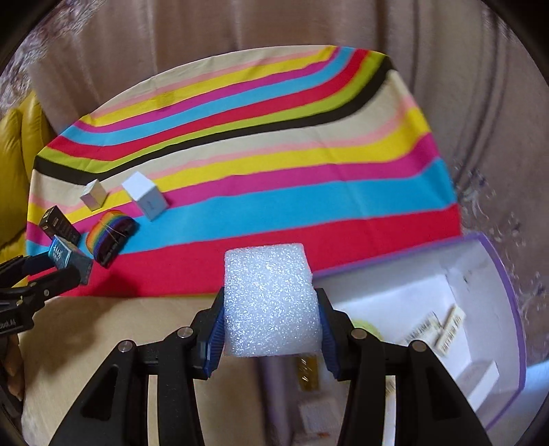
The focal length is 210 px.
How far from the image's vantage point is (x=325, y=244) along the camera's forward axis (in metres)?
0.201

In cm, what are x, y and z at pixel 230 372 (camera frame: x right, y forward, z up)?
(-3.0, 12.8, -9.9)

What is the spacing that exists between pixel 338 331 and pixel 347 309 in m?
0.195

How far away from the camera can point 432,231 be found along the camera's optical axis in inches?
7.56

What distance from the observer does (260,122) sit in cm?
37.7

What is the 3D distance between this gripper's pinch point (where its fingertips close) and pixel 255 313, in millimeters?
28

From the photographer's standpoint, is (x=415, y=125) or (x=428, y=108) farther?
(x=428, y=108)

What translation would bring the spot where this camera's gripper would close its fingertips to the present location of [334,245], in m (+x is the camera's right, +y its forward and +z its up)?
(0.060, 0.070, 0.027)

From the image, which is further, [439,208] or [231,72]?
[231,72]

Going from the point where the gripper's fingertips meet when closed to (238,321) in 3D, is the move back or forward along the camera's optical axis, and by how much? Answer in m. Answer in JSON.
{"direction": "back", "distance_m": 0.028}

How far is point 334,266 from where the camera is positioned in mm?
187

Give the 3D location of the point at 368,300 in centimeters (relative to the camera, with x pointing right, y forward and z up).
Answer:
(13.1, 25.4, -8.7)

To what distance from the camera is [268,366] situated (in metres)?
0.141

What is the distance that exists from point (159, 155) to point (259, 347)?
40.9 centimetres

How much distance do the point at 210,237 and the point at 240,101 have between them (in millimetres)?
383

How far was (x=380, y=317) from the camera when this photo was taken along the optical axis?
239 millimetres

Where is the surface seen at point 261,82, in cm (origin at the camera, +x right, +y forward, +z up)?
(-2.4, 43.3, 38.5)

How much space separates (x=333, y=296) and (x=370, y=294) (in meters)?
0.066

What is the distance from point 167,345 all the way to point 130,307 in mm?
155

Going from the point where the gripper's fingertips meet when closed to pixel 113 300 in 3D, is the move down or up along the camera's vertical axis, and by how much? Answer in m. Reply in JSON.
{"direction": "down", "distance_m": 0.037}

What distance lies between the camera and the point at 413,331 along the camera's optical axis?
0.214 meters

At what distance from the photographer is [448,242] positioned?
17.5cm

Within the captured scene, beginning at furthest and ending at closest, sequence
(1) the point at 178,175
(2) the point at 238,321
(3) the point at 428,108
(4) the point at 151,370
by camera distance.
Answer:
(3) the point at 428,108 > (1) the point at 178,175 > (2) the point at 238,321 > (4) the point at 151,370

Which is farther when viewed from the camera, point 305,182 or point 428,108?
point 428,108

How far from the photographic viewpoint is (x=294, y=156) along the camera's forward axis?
29.2cm

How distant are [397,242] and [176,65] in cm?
66.8

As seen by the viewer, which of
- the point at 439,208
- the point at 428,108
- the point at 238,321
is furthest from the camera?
the point at 428,108
